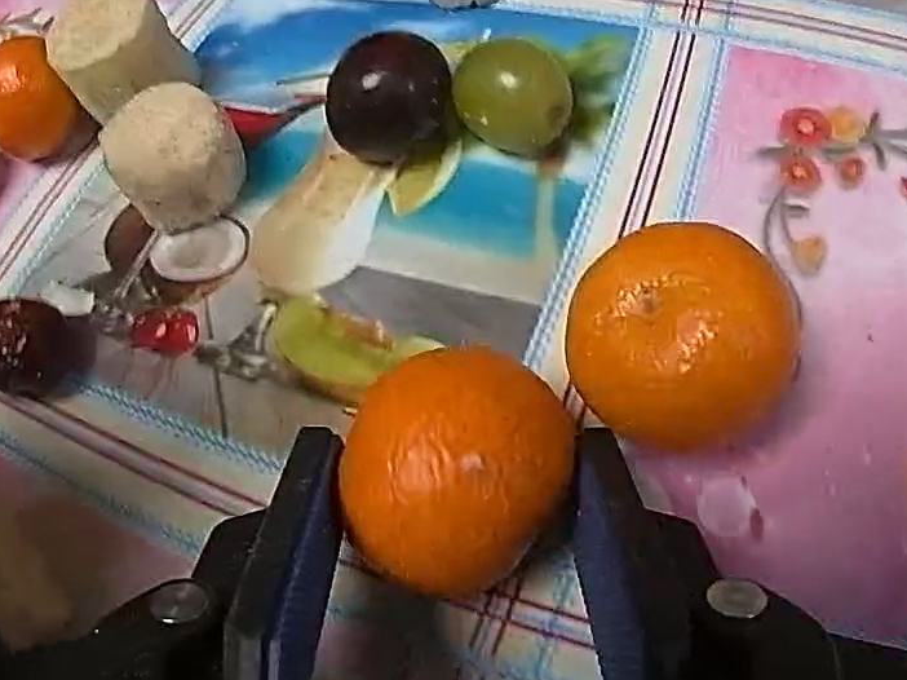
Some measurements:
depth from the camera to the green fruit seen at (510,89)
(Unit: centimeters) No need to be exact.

16 cm

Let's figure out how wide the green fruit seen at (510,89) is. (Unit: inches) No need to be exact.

1 in

